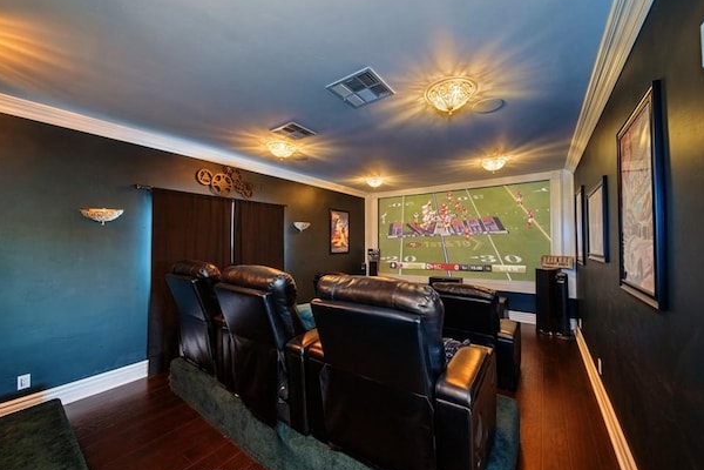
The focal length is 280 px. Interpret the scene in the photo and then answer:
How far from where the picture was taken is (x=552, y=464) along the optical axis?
1.76 meters

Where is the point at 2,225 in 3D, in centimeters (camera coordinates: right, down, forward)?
(-285, -8, 232)

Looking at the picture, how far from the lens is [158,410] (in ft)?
7.96

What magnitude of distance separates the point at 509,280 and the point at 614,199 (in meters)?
3.44

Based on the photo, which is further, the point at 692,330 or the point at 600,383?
the point at 600,383

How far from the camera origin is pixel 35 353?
8.02ft

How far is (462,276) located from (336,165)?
329cm

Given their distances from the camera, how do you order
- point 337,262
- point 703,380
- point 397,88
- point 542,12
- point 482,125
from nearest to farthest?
point 703,380 < point 542,12 < point 397,88 < point 482,125 < point 337,262

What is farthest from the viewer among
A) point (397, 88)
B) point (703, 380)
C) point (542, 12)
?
point (397, 88)

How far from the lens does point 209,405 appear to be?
229 cm

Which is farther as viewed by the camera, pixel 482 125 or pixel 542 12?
pixel 482 125

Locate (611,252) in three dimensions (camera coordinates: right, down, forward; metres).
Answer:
(1.91, 0.13, 2.09)

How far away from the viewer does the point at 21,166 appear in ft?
7.97

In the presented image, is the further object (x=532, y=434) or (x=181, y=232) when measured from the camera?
(x=181, y=232)

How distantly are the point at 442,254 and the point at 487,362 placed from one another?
14.9ft

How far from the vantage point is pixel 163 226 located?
3233 millimetres

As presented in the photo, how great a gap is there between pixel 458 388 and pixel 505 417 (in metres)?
1.11

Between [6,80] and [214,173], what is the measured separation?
185 cm

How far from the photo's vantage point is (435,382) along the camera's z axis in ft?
3.97

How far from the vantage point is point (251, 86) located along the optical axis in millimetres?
2210

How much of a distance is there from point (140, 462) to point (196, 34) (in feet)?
8.83

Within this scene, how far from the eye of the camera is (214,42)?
5.69 feet

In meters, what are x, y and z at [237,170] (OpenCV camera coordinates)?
(-1.64, -0.91, 4.08)
